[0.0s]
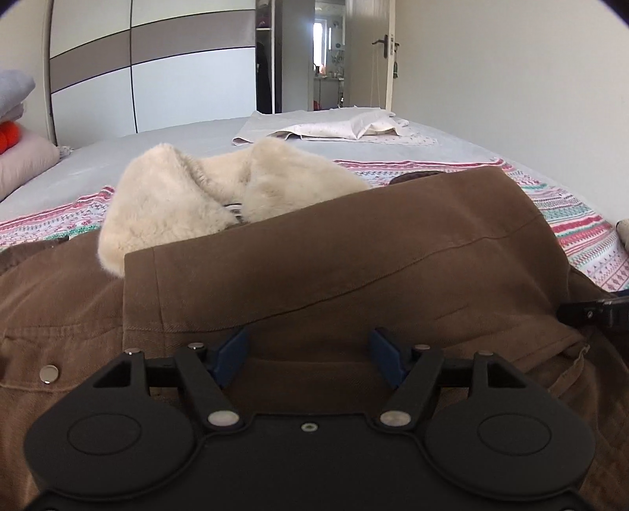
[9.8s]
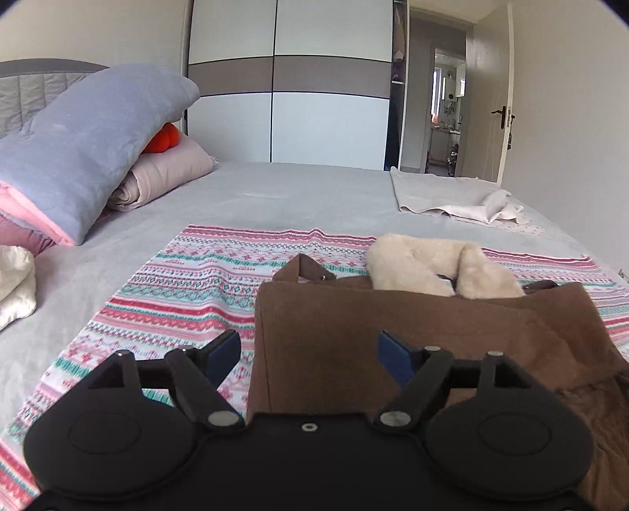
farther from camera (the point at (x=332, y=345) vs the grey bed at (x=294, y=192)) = grey bed at (x=294, y=192)
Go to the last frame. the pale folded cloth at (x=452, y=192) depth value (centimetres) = 106.1
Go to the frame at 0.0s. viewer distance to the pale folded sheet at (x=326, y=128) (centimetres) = 66.1
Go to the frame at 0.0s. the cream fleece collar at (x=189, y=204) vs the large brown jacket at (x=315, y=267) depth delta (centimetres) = 7.9
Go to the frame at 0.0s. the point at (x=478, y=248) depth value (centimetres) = 18.2
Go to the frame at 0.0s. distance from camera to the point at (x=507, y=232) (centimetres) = 19.4
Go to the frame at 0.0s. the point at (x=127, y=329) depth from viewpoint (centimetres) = 13.9
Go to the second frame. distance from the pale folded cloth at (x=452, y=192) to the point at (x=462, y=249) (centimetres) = 70.7
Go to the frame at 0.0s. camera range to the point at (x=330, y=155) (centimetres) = 54.3
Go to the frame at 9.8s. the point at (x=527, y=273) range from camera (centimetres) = 52.3
